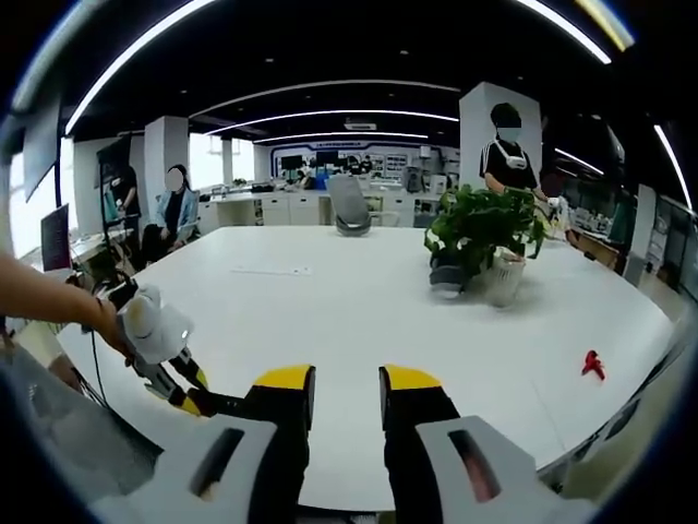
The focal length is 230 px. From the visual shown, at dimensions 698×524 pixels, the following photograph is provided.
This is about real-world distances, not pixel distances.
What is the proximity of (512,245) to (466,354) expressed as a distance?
0.337m

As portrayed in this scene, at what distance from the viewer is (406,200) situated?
97.89 inches

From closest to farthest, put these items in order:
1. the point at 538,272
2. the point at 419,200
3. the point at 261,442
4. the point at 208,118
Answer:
the point at 261,442, the point at 538,272, the point at 419,200, the point at 208,118

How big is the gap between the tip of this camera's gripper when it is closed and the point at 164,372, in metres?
0.255

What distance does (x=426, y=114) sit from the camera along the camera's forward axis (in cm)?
341.3

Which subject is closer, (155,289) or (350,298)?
(155,289)

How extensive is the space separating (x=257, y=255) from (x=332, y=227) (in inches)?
19.00

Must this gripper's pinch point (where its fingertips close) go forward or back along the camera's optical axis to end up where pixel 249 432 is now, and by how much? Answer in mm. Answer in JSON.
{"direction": "back", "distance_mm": 69}

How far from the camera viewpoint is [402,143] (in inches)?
176.71

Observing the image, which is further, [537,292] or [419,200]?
[419,200]

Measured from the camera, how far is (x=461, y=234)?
0.564m

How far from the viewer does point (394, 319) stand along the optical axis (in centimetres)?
47.5

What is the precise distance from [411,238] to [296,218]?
1.971m

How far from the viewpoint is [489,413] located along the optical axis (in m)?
0.237

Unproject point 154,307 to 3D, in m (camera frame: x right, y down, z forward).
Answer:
(-0.174, 0.040, 0.151)

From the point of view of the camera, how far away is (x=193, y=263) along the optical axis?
747 millimetres

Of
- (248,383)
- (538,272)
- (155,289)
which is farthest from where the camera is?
(538,272)

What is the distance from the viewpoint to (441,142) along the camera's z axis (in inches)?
169.89

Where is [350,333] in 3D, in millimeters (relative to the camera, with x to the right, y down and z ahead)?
(6, 136, 434)

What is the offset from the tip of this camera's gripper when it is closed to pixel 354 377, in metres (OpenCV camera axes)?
(0.000, 0.123, 0.204)

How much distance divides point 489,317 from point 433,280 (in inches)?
6.77

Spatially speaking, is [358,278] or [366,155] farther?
[366,155]

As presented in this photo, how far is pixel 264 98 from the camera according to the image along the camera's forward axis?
10.124ft

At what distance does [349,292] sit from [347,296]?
0.067ft

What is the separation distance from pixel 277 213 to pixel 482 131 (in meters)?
2.638

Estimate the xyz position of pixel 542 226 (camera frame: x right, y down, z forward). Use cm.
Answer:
(57.2, -10.8, 49.0)

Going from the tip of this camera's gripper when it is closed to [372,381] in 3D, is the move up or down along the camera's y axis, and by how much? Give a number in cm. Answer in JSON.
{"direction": "down", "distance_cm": 12.8}
